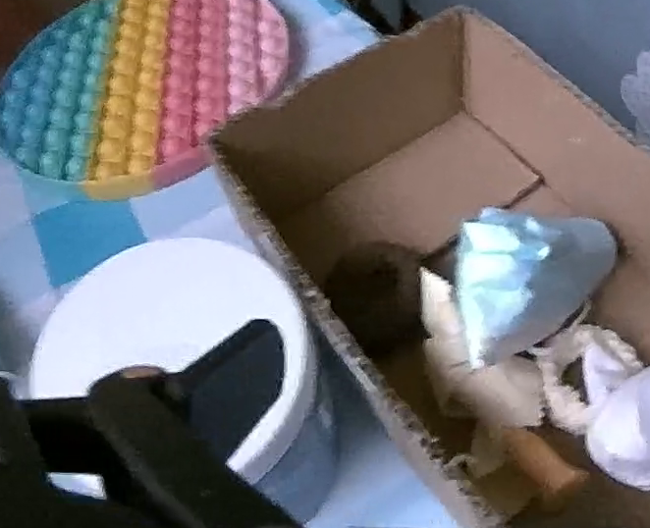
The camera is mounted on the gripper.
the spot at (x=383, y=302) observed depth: 29.7 cm.
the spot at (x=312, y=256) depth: 33.1 cm.
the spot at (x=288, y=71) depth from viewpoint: 42.2 cm.
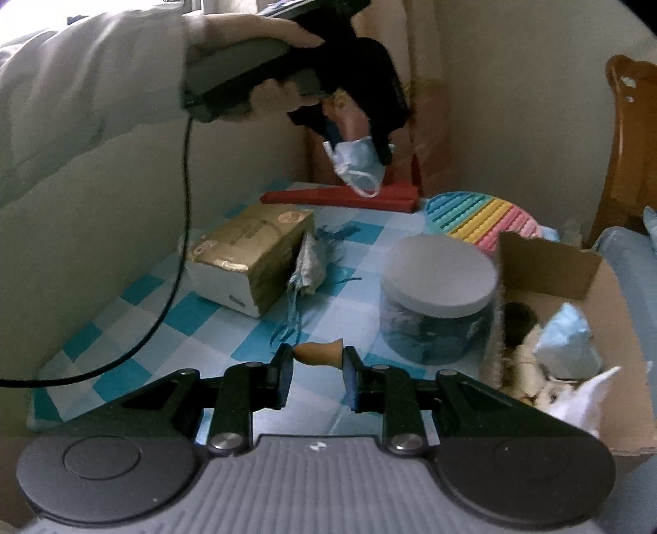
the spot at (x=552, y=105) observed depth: 68.8 cm.
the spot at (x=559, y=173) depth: 81.0 cm.
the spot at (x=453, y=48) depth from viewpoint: 75.6 cm.
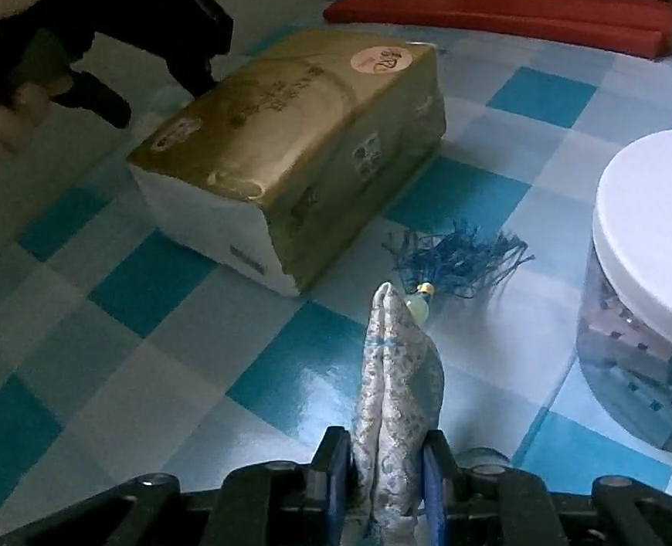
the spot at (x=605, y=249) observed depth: 15.6 cm.
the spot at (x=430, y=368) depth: 13.9 cm.
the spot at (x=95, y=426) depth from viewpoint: 23.1 cm.
